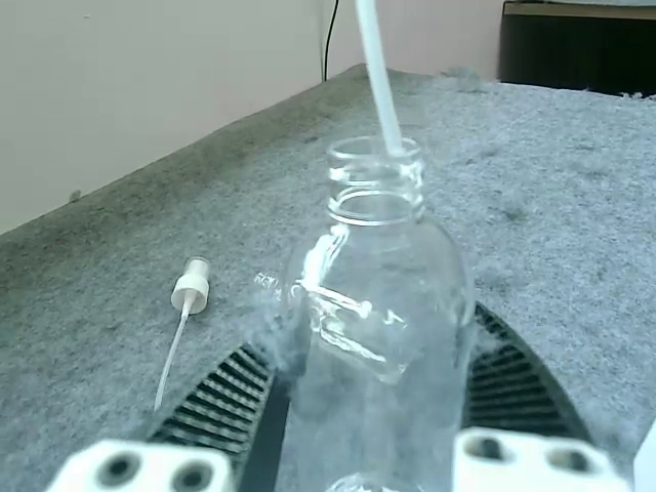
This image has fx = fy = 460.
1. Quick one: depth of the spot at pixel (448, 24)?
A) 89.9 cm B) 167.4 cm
A) 89.9 cm
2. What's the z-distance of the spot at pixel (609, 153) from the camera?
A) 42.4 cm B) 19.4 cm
A) 42.4 cm
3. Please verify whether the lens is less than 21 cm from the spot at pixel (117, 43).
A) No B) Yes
A) No
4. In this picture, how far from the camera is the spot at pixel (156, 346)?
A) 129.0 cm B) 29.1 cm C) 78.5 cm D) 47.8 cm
B) 29.1 cm
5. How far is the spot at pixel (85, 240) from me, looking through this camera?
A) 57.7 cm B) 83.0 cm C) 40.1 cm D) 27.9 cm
C) 40.1 cm
